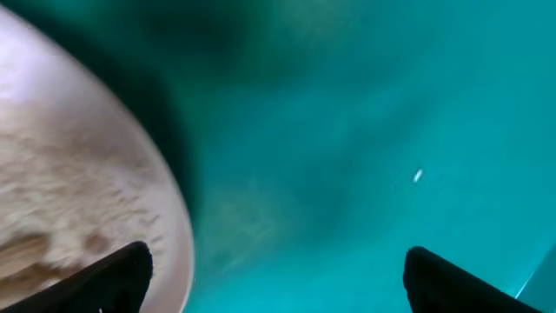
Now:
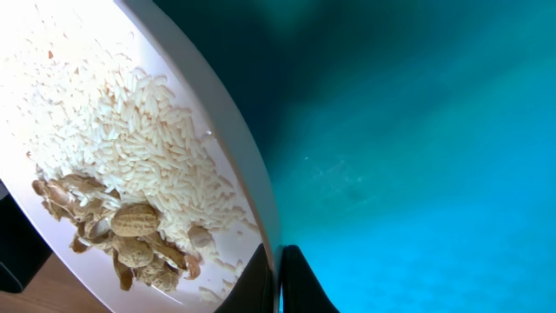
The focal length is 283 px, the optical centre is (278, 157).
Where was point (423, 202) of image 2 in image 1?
[278, 255]
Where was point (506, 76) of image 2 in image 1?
[313, 138]
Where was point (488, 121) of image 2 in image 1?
[311, 176]
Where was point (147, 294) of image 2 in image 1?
out of view
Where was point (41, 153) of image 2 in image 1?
out of view
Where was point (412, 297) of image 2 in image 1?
out of view
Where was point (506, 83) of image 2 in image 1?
[315, 145]
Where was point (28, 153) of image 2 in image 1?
out of view
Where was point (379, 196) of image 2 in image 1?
[237, 258]
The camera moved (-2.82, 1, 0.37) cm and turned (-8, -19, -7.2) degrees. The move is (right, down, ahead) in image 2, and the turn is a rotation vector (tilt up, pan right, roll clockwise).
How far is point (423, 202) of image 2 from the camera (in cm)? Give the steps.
Same point in image 1: (278, 255)
Lens distortion: small
Corrected for the turn = (278, 255) rotated by (8, 19, 7.2) degrees = (363, 221)
Shift in x = 363 - 423 = -60 px
Pixels from centre = 363 - 278 = 85 px
Depth = (focal length · move right - pixels from centre · move ahead) / shift = (283 · (-2.82) - 85 · 0.37) / (-60) = (-798.06 - 31.45) / (-60) = -829.51 / (-60) = 13.8 cm
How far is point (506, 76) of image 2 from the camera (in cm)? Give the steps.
Same point in image 1: (313, 138)
Lens distortion: small
Corrected for the turn = (313, 138) rotated by (8, 19, 7.2) degrees = (423, 105)
Shift in x = 423 - 506 = -83 px
Pixels from centre = 423 - 278 = 145 px
Depth = (focal length · move right - pixels from centre · move ahead) / shift = (283 · (-2.82) - 145 · 0.37) / (-83) = (-798.06 - 53.65) / (-83) = -851.71 / (-83) = 10.3 cm
